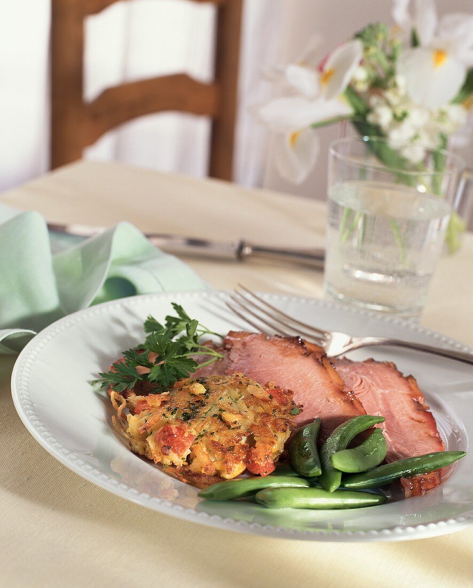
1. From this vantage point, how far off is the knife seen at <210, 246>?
31.3 in
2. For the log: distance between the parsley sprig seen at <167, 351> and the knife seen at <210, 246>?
10.0 in
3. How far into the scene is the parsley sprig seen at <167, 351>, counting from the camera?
21.7 in
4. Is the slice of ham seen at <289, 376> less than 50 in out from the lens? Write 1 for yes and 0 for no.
1
